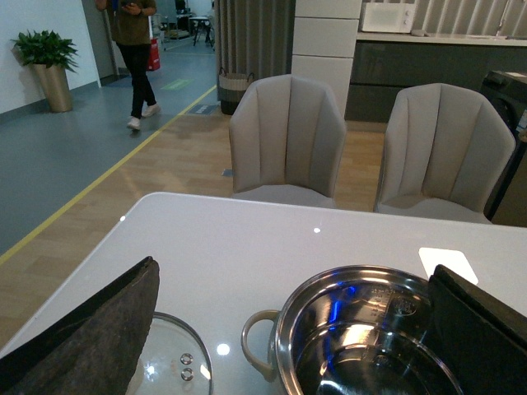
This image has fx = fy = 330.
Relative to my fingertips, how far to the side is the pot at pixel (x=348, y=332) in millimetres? right: 101mm
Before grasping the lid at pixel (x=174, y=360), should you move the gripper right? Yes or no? no
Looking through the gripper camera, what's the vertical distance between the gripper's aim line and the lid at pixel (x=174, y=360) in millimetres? down: 354mm
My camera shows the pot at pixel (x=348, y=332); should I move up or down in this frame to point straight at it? down
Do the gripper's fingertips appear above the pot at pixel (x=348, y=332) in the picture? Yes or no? yes
